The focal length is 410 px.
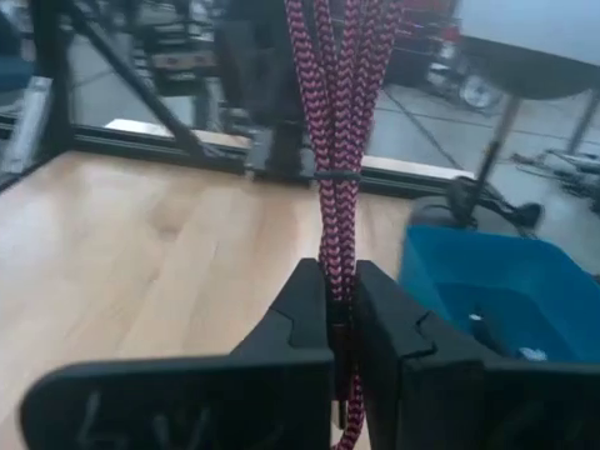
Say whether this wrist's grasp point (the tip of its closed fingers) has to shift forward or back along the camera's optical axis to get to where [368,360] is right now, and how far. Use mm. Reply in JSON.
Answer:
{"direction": "back", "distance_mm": 34}

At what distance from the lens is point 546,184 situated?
12.172 ft

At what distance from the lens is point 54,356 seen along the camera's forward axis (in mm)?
313

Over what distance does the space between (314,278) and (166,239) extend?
0.414 meters

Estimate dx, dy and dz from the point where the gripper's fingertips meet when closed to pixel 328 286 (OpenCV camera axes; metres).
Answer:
(-0.005, -0.004, -0.018)

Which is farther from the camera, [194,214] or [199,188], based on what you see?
[199,188]

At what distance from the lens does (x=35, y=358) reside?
1.017ft

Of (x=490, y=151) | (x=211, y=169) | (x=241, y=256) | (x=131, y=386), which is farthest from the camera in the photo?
(x=211, y=169)

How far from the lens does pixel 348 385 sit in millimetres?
88

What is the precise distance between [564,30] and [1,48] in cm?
270.7

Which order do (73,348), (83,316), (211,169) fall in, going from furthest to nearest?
(211,169), (83,316), (73,348)

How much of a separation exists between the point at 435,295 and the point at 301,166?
0.366 meters

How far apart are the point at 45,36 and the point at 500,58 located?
0.602 metres

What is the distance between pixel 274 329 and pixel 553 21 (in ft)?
1.534

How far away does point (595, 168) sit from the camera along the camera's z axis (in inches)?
140.24

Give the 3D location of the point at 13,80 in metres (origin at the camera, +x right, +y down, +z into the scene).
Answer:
(-1.497, -0.753, 2.105)

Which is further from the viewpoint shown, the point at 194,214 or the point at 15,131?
the point at 15,131

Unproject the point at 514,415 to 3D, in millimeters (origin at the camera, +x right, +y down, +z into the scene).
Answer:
(19, 17, 36)

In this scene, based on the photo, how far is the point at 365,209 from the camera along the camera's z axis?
62.4cm

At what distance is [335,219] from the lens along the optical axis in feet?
0.326

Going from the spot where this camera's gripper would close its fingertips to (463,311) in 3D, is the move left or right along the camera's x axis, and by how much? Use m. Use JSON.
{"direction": "right", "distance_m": 0.166}

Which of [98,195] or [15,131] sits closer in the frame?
[98,195]

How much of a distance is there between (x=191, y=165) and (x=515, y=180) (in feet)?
12.285

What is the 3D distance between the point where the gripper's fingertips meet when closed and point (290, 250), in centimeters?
38.4

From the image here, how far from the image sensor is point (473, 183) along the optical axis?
59.5cm

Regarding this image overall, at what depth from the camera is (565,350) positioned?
40.5 centimetres

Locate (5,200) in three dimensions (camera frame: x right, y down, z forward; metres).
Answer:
(-0.361, -0.030, 0.496)
